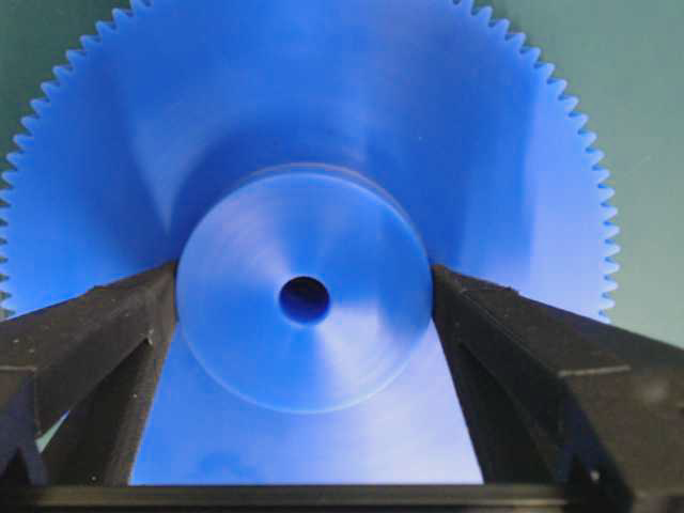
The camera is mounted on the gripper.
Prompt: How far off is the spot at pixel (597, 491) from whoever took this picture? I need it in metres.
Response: ~0.09 m

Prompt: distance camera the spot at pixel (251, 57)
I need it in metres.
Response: ~0.16 m

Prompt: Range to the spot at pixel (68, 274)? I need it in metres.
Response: ~0.17 m

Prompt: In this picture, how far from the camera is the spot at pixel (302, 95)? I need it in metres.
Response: ~0.16 m

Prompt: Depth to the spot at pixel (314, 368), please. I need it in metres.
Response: ~0.17 m

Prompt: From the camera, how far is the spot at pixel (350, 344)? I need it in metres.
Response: ~0.17 m

